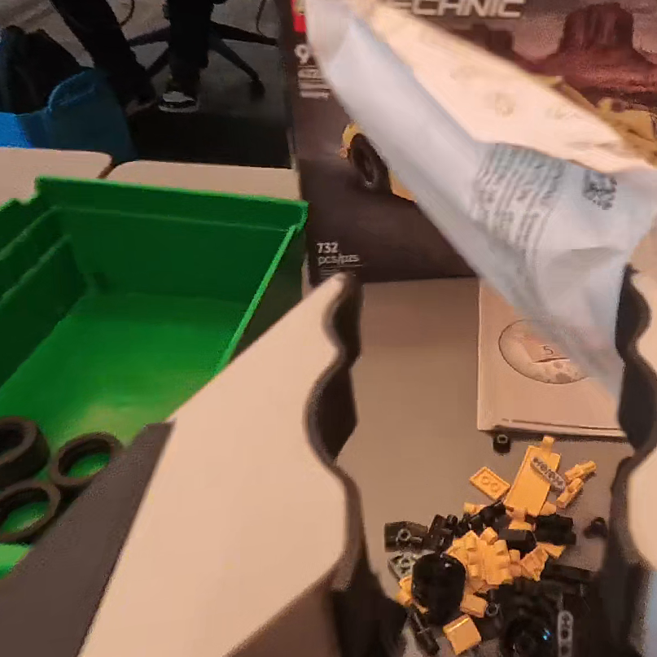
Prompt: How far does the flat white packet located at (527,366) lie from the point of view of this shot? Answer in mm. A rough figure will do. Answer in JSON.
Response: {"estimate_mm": 507}

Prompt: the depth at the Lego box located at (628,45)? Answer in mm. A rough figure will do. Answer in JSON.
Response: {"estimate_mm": 485}

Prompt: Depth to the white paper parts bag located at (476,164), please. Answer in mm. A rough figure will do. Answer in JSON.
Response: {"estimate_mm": 145}

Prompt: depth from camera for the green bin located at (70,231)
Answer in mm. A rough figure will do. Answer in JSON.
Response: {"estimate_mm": 602}

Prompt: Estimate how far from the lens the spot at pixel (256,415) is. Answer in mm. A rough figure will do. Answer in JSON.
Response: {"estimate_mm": 98}

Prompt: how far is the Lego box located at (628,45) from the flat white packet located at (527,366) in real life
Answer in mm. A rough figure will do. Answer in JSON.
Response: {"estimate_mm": 272}

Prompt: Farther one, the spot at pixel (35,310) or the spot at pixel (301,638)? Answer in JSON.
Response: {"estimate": "spot at pixel (35,310)"}

